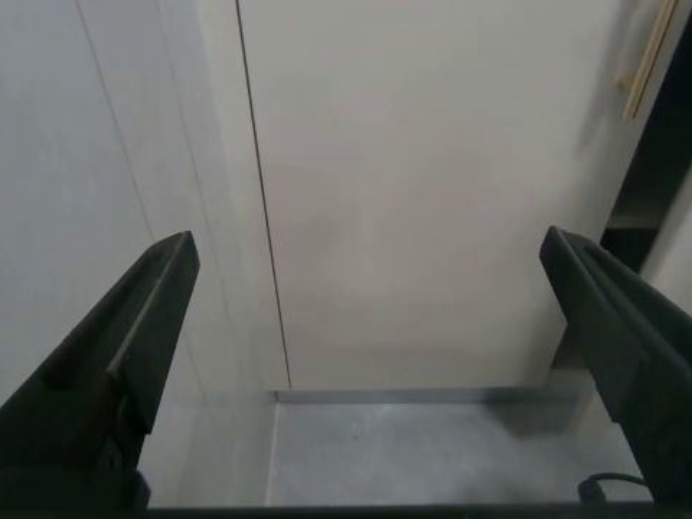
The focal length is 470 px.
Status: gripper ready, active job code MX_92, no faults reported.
Along the viewing direction, how far away is point (469, 353)? Answer in cm. Answer: 66.3 cm.
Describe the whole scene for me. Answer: A large, plain, pale door fills most of the view, with a pale wall or panel on the left and a grey floor below. There is a dark opening along the right side, and two dark gripper fingers reach in from the left and right edges.
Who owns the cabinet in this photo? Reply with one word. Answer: Unknown
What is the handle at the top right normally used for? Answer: It is normally used for pulling the door open or pushing it closed.
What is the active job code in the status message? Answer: It is MX_92.
distance camera the floor at (411, 447)
Answer in cm. Answer: 74.0 cm.
Along the camera's depth axis, how much farther is point (521, 349) than point (101, 175)? Answer in cm. Answer: 44.6 cm.
